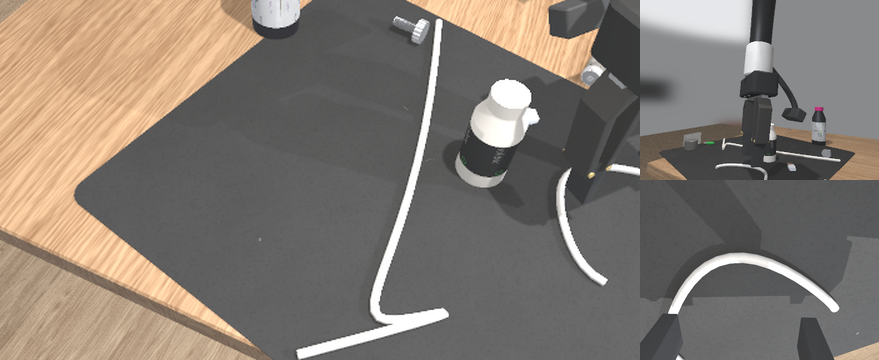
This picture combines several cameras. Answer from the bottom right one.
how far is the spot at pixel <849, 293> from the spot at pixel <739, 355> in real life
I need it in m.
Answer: 0.100m
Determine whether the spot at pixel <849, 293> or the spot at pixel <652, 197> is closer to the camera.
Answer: The spot at pixel <652, 197>
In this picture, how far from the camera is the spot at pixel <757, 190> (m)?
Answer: 0.106m
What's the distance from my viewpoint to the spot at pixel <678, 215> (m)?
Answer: 0.110m
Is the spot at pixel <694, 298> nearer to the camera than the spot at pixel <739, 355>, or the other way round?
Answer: The spot at pixel <694, 298>
